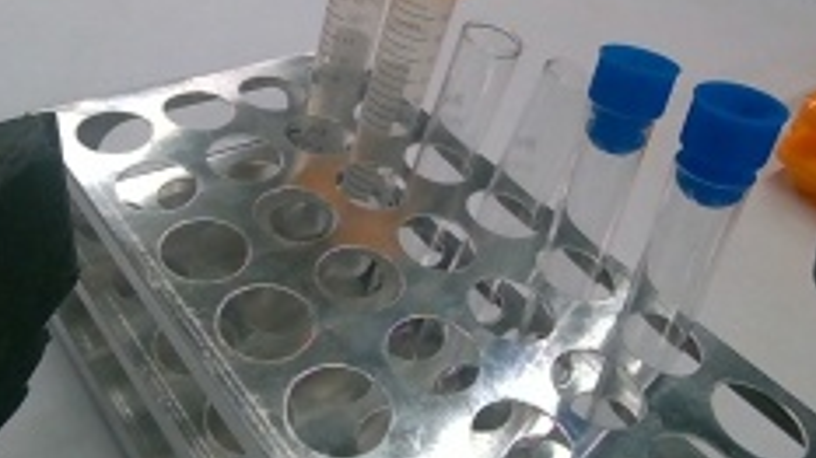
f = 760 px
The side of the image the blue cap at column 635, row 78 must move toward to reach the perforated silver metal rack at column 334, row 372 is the left.
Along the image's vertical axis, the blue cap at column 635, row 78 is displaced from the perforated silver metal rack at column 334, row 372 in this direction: up.
